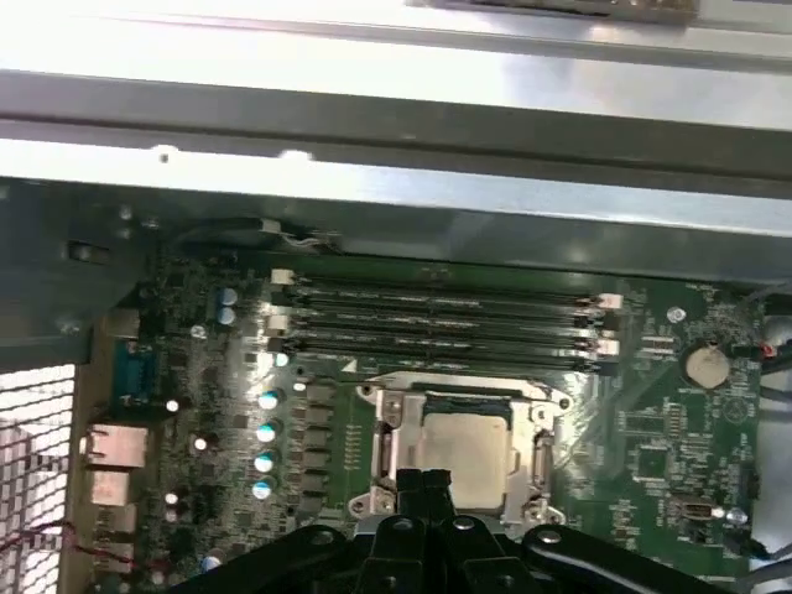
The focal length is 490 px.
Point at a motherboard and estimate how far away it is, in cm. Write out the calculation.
Pixel: (584, 402)
Edges: (125, 421), (756, 412)
Size in the image = sqrt((756 - 125)**2 + (421 - 412)**2) = 631 px
True size ~ 29.1 cm
Distance = focal length * true size / size in the image = 490 * 29.1 / 631 = 22.6 cm
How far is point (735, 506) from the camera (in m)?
0.233
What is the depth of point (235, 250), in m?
0.233
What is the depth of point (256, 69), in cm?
26.3
